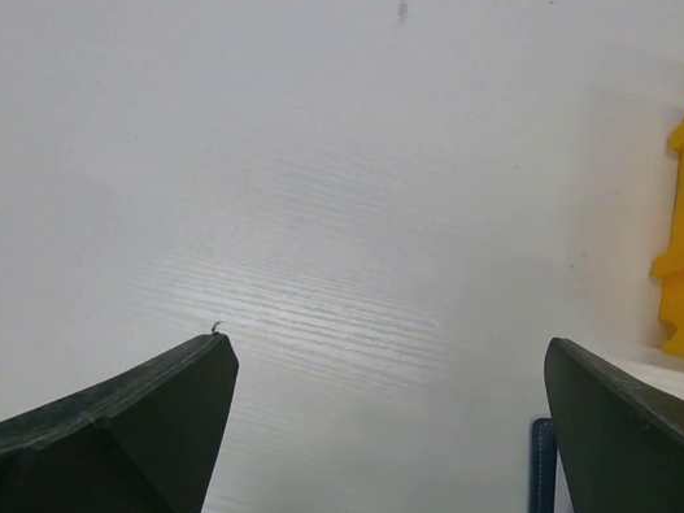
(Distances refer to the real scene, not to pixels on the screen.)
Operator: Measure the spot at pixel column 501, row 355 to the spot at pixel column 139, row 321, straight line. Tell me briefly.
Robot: Around 7.9 in.
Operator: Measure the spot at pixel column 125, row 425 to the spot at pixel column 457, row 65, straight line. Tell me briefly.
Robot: Around 12.6 in.
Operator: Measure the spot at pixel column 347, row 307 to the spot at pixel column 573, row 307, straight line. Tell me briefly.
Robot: Around 5.3 in.
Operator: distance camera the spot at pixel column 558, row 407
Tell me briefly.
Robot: Depth: 5.1 in.
